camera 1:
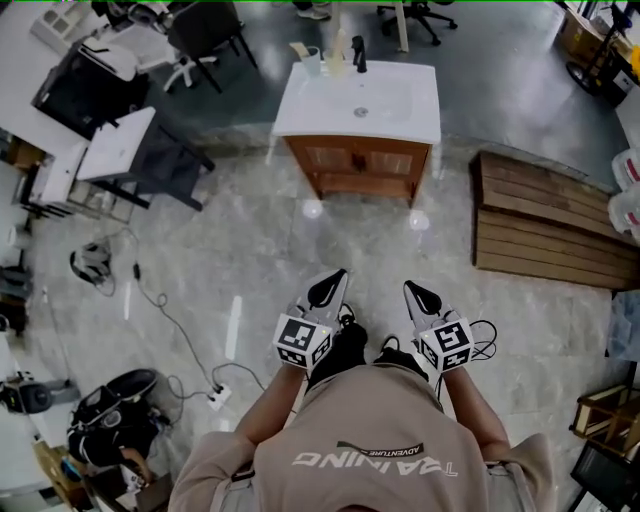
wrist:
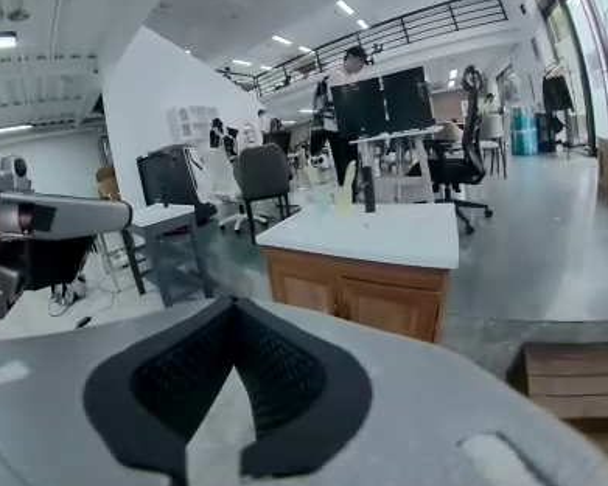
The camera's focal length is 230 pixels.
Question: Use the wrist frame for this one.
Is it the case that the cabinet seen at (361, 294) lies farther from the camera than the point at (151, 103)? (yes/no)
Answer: No.

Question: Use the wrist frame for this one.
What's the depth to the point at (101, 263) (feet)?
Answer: 7.0

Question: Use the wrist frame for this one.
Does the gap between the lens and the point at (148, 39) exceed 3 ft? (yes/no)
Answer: Yes.

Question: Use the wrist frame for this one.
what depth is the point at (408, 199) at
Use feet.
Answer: 7.7

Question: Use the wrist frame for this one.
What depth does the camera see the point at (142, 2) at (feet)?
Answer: 3.0

